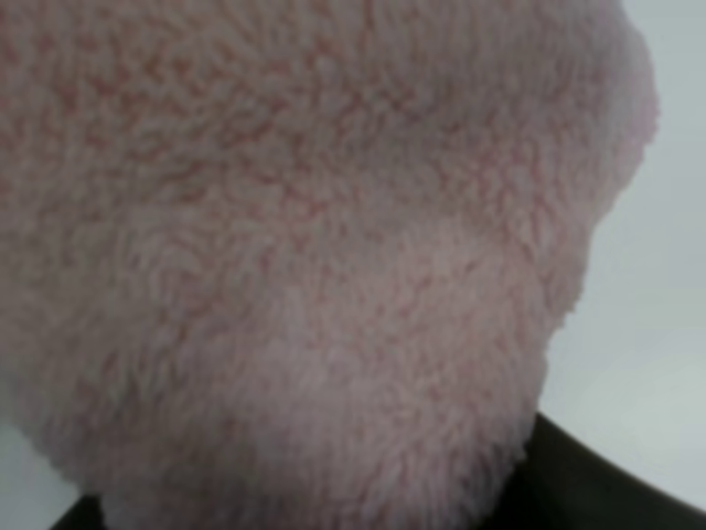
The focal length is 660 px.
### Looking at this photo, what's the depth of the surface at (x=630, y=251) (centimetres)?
21.5 centimetres

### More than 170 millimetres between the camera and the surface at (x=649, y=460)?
Yes

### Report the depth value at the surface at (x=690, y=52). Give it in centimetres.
22.0 centimetres

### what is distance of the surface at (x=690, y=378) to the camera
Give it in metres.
0.209 metres

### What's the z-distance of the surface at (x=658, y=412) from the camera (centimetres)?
20.9 centimetres

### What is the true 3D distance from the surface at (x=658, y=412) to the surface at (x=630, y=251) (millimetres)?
51 millimetres

